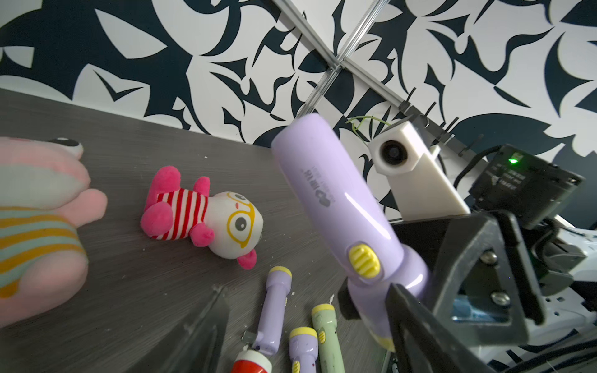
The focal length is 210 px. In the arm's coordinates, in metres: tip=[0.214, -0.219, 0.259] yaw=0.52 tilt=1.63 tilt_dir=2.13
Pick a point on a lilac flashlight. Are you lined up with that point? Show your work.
Lilac flashlight: at (324, 177)
Going straight down, the gripper lands: below the picture
Error right in the picture ≈ -0.018 m
Error up in the picture ≈ 0.025 m
Picture right, in the arm's axes = (cos(yaw), sin(yaw)) = (cos(0.52), sin(0.52)) = (0.868, 0.497)
Picture up, in the arm's axes = (-sin(yaw), cos(yaw)) = (-0.497, 0.868)
Move = error right * picture right + error up * picture up = -0.018 * (0.868, 0.497) + 0.025 * (-0.497, 0.868) = (-0.028, 0.013) m
New position = tip + move = (0.214, -0.219) + (-0.028, 0.013) = (0.186, -0.206) m
Length of the move = sqrt((-0.028)^2 + 0.013^2) = 0.031 m
Lined up (within 0.02 m)? 0.031 >= 0.02, so no
